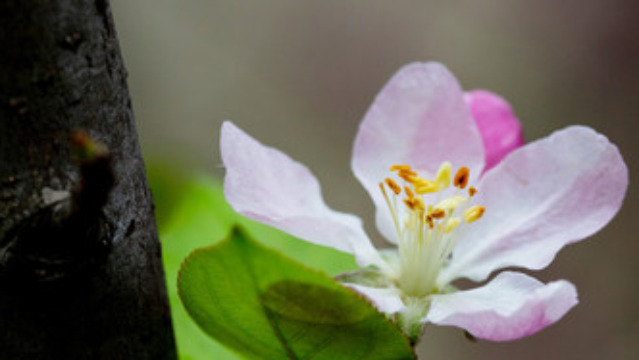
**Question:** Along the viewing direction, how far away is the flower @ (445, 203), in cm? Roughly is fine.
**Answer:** 13 cm, roughly.

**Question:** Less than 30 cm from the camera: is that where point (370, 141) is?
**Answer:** Yes.

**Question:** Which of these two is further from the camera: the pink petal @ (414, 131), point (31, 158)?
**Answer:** The pink petal @ (414, 131) is the more distant one.

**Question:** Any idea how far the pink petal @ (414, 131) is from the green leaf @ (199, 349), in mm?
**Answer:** 32 mm

